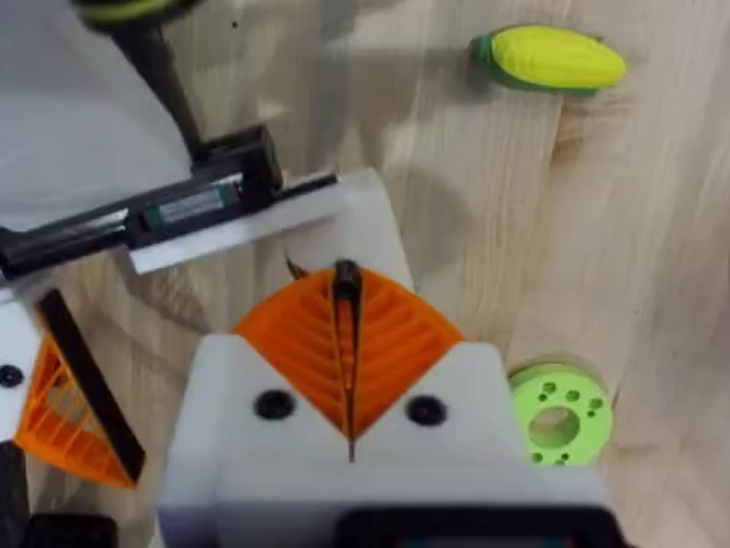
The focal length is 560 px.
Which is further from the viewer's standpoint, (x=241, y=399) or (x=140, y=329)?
(x=140, y=329)

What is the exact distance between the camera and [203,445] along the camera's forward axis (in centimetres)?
12.6

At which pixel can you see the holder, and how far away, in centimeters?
[358,221], 18.9 centimeters

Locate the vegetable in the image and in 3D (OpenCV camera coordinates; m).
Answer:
(551,58), at (0.104, -0.121, 0.317)

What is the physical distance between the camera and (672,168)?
1.237 feet

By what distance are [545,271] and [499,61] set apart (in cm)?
15.0

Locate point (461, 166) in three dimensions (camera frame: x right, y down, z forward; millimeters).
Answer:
(63, -70, 367)

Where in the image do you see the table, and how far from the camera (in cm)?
(634,183), 37.9 cm

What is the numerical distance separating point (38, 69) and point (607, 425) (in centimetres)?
42.3

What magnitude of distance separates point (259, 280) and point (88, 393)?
17.8 cm

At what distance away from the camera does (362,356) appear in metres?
0.164

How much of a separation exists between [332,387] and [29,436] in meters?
0.140

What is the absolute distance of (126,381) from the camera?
403mm

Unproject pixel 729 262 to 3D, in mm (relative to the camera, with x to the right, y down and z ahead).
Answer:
(255, -8, 403)

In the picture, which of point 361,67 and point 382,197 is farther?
point 361,67

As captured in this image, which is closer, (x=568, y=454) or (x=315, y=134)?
(x=315, y=134)

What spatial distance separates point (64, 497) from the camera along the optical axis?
436 mm

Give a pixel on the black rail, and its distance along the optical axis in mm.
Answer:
(193, 198), 168 mm

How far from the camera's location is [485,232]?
0.383 meters

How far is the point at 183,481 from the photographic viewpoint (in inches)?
4.50

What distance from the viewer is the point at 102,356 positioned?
1.296 feet
